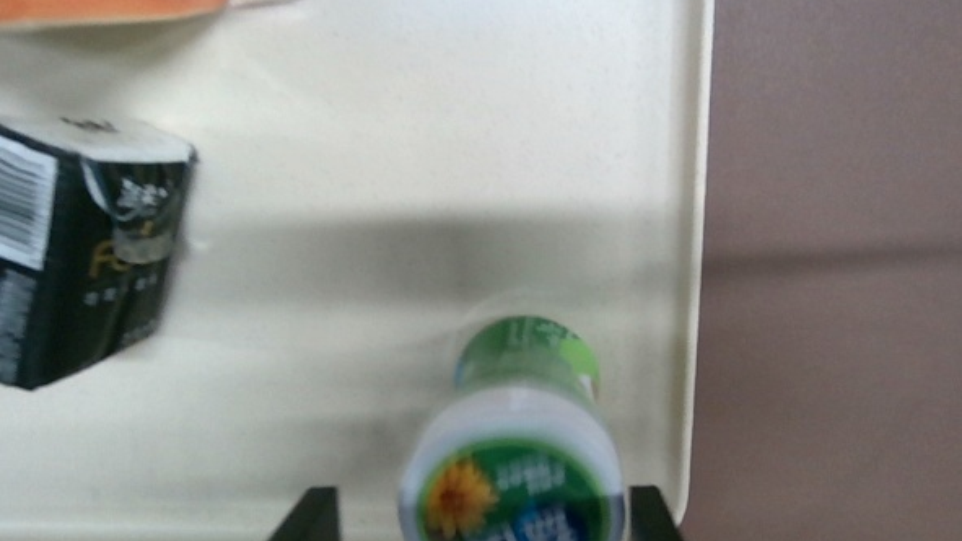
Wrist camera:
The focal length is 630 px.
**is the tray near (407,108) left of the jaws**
yes

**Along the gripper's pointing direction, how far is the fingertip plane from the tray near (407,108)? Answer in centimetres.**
About 6.4 centimetres along the axis.

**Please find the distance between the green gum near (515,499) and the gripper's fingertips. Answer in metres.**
Estimated at 0.010 metres.

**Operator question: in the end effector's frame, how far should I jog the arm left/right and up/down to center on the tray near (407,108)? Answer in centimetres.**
It's 3.0 centimetres left and 10.5 centimetres up.

